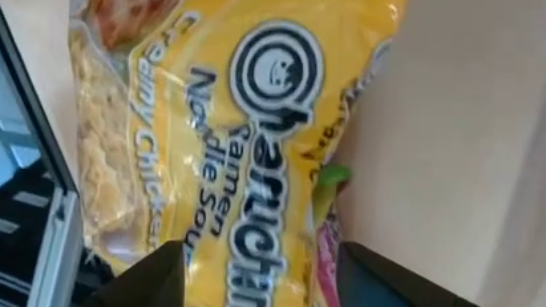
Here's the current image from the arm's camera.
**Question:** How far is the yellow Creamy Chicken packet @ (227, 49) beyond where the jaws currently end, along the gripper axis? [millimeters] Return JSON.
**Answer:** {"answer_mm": 18}

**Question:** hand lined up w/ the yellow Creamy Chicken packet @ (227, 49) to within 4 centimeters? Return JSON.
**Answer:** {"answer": false}

